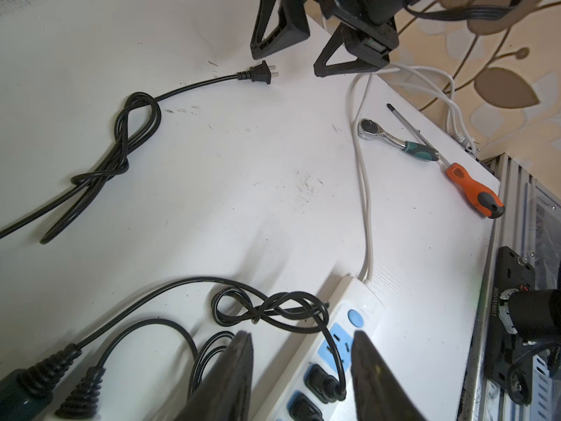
Quick check: fingertips to the power strip at [363, 295], along the approach axis, how far? Round it. 13 cm more.
Say whether the arm needs to shift left or right to align with the power strip at [363, 295]. Right, as far as I can tell.
